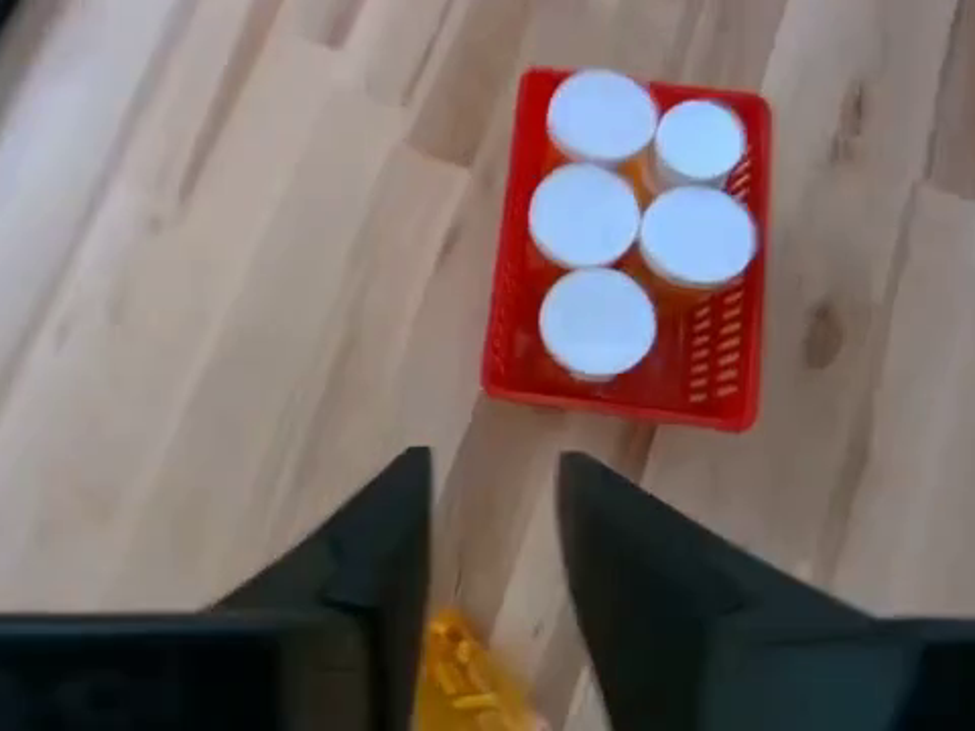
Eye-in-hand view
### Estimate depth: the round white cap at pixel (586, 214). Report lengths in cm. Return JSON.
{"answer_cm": 27.0}

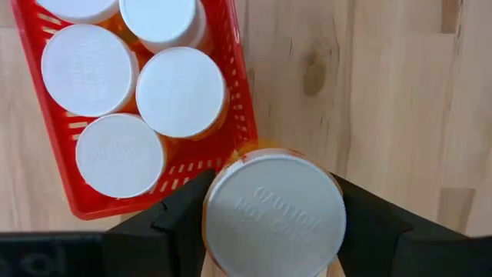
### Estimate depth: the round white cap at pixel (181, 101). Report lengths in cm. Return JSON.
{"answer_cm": 12.2}

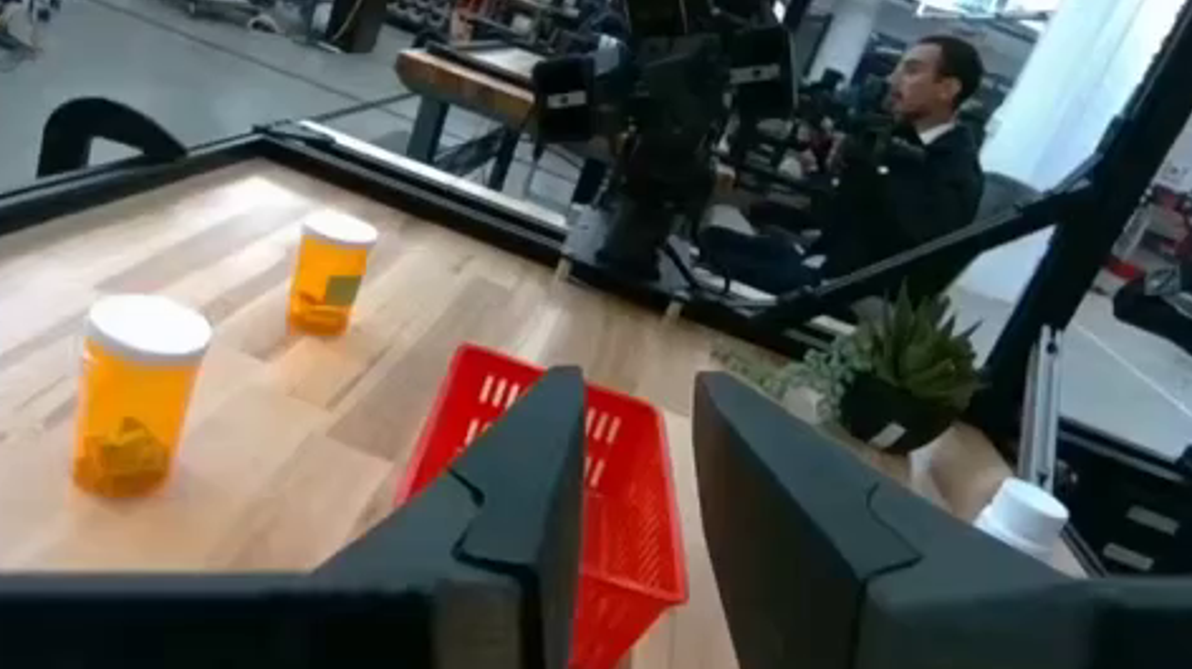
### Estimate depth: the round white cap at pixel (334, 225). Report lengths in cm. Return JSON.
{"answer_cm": 49.4}

